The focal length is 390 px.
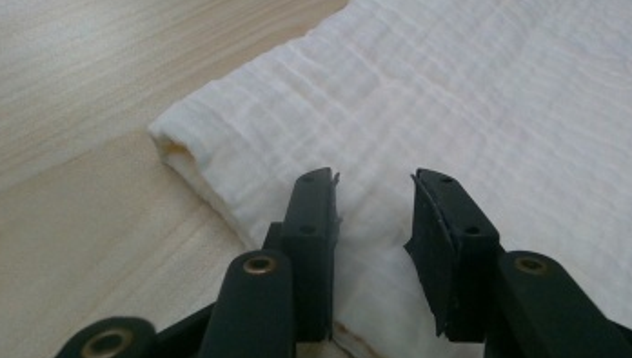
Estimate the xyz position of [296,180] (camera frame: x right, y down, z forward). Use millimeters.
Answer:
(-4, 0, 91)

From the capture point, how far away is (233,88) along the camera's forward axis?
0.370 feet

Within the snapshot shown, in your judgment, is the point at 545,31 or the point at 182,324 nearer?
the point at 182,324

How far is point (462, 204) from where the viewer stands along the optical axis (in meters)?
0.08

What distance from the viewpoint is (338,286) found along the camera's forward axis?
8.7cm

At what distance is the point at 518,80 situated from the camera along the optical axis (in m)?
0.15

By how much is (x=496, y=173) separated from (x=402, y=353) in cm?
6.1

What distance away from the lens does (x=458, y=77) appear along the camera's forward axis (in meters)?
0.14

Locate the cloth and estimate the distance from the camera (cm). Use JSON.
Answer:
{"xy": [513, 115], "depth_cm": 13.5}

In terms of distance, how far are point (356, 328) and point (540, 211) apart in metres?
0.06

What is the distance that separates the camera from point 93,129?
123mm

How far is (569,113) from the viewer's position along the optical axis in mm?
143

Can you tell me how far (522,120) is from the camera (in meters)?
0.13

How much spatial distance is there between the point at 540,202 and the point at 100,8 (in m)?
0.17

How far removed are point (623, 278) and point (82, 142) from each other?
6.08 inches

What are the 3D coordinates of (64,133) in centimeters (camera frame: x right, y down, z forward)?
(-7.5, -1.4, 12.1)

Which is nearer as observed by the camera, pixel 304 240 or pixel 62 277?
pixel 304 240

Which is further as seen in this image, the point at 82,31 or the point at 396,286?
the point at 82,31
